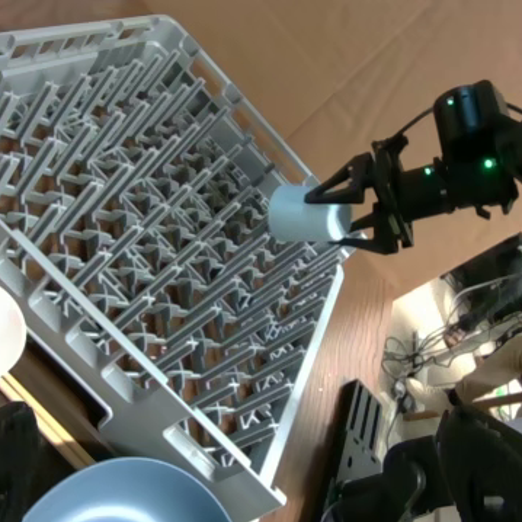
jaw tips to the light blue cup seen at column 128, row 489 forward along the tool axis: 178 mm
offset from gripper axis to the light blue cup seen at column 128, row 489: left by 89 mm, down by 245 mm
